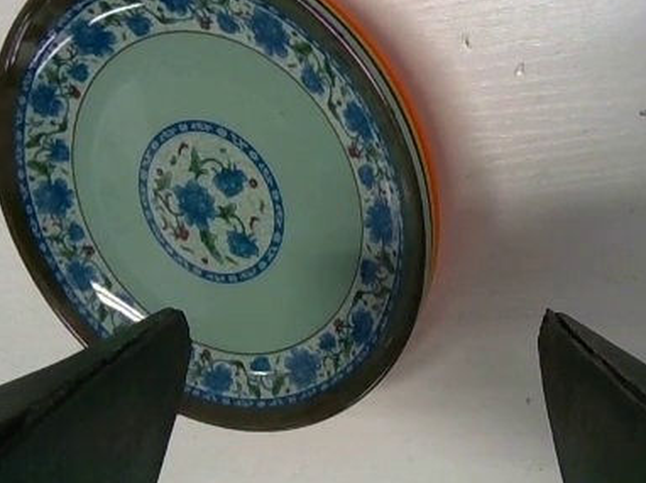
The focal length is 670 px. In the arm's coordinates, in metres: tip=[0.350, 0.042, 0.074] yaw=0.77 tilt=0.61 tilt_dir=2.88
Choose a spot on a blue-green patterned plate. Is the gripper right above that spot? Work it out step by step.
Blue-green patterned plate: at (205, 154)
Going straight down, the gripper lands at: (414, 267)
Gap right in the picture ≈ -0.070 m
Gap up in the picture ≈ 0.024 m
Picture right, in the arm's axes = (cos(yaw), sin(yaw)) = (cos(0.77), sin(0.77)) = (0.718, 0.696)
Picture up, in the arm's axes = (-sin(yaw), cos(yaw)) = (-0.696, 0.718)
Move = gap right × picture right + gap up × picture up = -0.070 × (0.718, 0.696) + 0.024 × (-0.696, 0.718) = (-0.067, -0.031) m
New position = tip + move = (0.350, 0.042) + (-0.067, -0.031) = (0.283, 0.011) m
Length of the move = √((-0.067)² + (-0.031)²) = 0.074 m
Lined up (within 0.02 m)? 0.074 ≥ 0.02, so no
